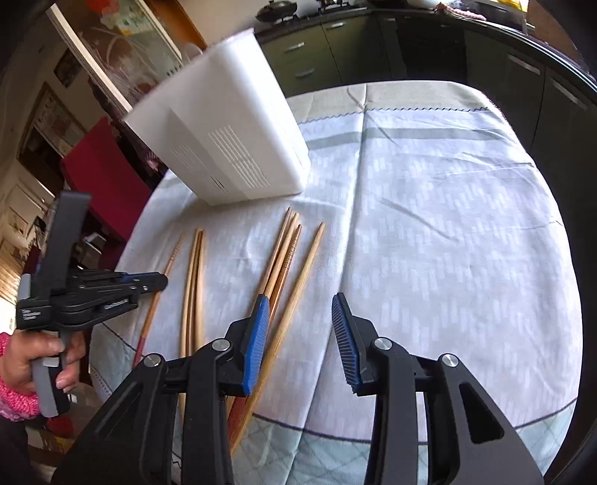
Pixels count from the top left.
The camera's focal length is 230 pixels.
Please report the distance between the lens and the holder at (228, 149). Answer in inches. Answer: I'd estimate 7.1 inches.
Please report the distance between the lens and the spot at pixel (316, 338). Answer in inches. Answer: I'd estimate 5.9 inches.
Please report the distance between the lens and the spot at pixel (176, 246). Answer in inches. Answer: I'd estimate 10.4 inches.
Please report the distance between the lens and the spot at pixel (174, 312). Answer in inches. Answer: I'd estimate 8.4 inches.
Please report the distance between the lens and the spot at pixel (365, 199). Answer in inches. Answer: I'd estimate 7.6 inches.
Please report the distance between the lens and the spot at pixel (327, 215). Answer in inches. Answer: I'd estimate 7.8 inches.
